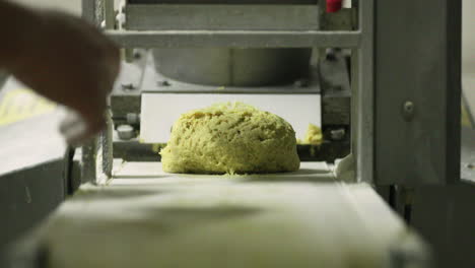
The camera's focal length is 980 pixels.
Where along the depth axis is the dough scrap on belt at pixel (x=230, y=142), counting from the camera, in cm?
132 cm
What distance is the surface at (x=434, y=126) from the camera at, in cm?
129 cm
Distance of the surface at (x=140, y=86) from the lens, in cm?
185 cm
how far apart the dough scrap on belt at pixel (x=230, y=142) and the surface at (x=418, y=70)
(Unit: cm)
27 cm
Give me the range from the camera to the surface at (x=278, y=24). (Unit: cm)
125 cm
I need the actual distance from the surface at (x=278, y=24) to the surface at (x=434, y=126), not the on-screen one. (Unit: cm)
25 cm
